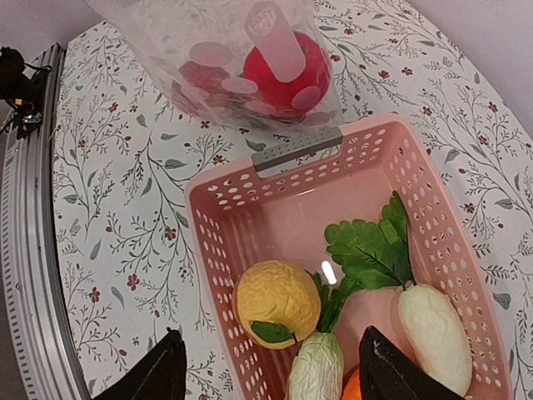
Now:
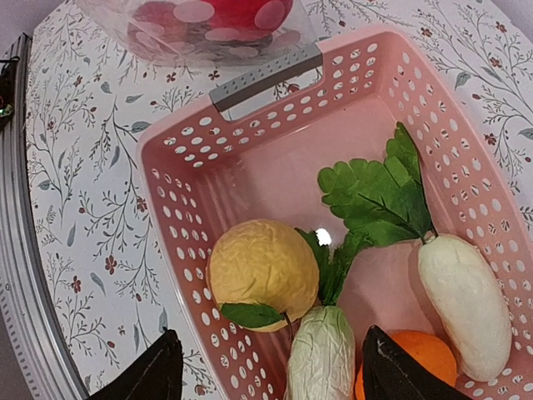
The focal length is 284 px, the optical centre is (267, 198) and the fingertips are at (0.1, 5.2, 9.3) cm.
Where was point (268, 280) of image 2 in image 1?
[285, 306]
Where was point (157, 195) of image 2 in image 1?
[200, 232]
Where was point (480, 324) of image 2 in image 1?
[445, 356]
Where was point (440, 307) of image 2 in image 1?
[413, 340]
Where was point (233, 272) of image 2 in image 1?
[259, 299]
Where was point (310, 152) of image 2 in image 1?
[320, 208]
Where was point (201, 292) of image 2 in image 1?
[227, 312]
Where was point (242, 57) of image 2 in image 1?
[273, 128]
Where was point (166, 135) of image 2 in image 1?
[211, 184]
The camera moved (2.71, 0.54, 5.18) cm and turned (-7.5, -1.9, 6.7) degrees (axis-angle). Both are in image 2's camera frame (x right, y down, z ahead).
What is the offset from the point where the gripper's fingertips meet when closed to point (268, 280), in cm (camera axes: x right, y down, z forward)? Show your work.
Match in image 1: (285, 306)
Lens distortion: small
Without the rotation = (285, 306) rotated by (7.5, 1.9, -6.7) degrees = (304, 262)
Parallax in x = 304 − 268 = 36 px
Pixels from centre = 304 − 267 = 37 px
Depth = (focal length × move right − pixels from centre × move ahead) ÷ parallax = (284 × 2.71 − 37 × 5.18) ÷ 36 = (769.64 − 191.66) ÷ 36 = 577.98 ÷ 36 = 16.1 cm
Right of the camera ≈ 0.0 cm
Down from the camera ≈ 4.8 cm
From the fingertips = (right, down, depth) − fingertips = (0.0, 4.8, 16.1) − (0.1, 5.2, 9.3) = (-0.1, -0.4, 6.8) cm
Between the fingers? no
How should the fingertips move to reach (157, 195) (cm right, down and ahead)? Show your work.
Match in image 1: (200, 232)
Lens distortion: small
Without the rotation = (200, 232) rotated by (7.5, 1.9, -6.7) degrees = (213, 202)
Parallax in x = 213 − 157 = 56 px
Pixels from centre = 213 − 267 = -54 px
Depth = (focal length × move right − pixels from centre × move ahead) ÷ parallax = (284 × 2.71 − (-54) × 5.18) ÷ 56 = (769.64 − (-279.72)) ÷ 56 = 1049.36 ÷ 56 = 18.7 cm
Right of the camera ≈ -7.7 cm
Down from the camera ≈ -0.2 cm
From the fingertips = (right, down, depth) − fingertips = (-7.7, -0.2, 18.7) − (0.1, 5.2, 9.3) = (-7.8, -5.4, 9.4) cm
Between the fingers? no
